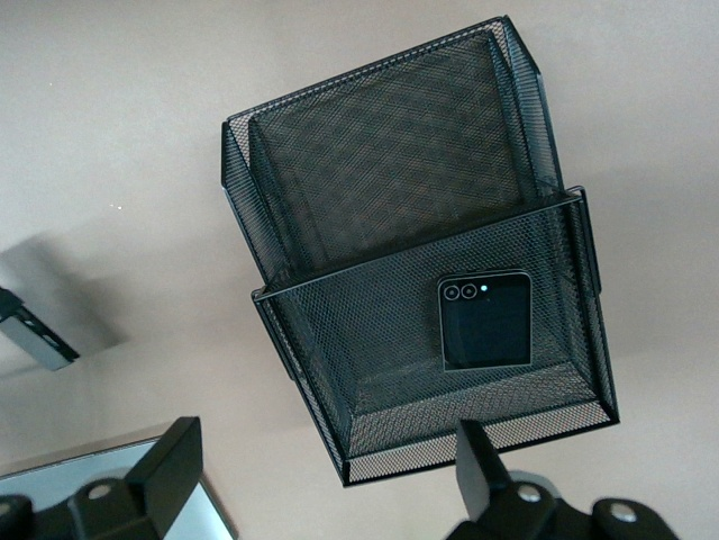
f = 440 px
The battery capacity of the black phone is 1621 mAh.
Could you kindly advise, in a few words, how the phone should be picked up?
Gently, by its edges.
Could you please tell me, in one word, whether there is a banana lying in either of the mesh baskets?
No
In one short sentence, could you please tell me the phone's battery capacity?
The phone's battery capacity is 1621 mAh.
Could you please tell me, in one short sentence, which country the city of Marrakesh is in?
Marrakesh is in Morocco.
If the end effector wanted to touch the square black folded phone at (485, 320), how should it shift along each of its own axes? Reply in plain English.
To land the fingertips on the square black folded phone at (485, 320), translate the gripper 10.9 cm to the right, 0.1 cm up and 17.7 cm forward.
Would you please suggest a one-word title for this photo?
Storage
